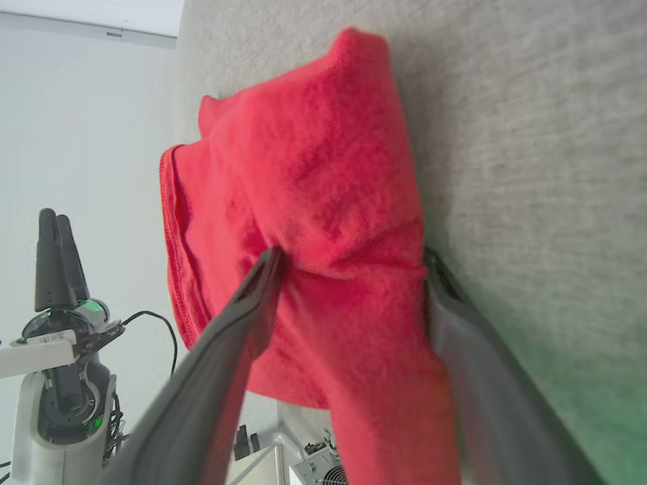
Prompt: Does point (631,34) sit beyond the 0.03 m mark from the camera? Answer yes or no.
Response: yes

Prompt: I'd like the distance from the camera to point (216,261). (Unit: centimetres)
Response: 18.0 cm

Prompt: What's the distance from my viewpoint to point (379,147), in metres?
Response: 0.086 m

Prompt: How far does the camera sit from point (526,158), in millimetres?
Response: 63 mm

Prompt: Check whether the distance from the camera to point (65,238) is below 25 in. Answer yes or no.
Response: yes

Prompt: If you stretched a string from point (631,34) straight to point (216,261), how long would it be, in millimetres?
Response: 176 mm

